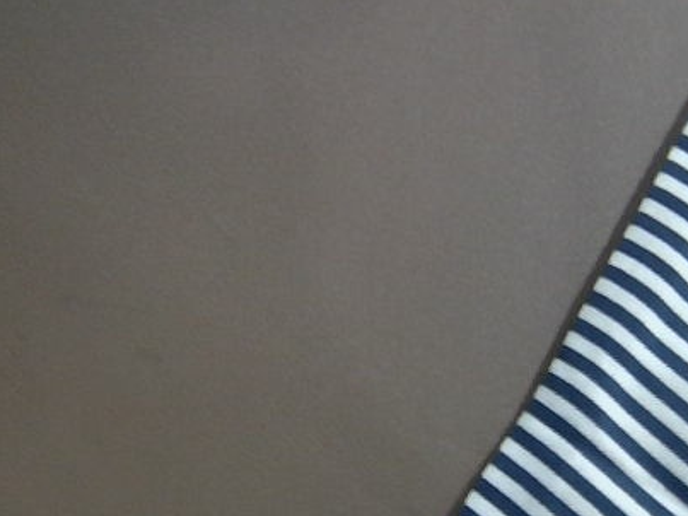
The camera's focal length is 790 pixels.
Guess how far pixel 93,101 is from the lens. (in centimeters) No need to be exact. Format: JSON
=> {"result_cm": 17}
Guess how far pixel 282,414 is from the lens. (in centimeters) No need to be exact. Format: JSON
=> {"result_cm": 16}
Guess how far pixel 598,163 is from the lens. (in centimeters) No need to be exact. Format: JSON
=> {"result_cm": 17}
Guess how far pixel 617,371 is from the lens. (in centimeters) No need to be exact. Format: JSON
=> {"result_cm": 16}
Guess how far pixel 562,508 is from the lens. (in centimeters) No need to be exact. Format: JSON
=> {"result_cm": 16}
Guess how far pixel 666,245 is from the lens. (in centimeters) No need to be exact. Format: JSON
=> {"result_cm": 16}
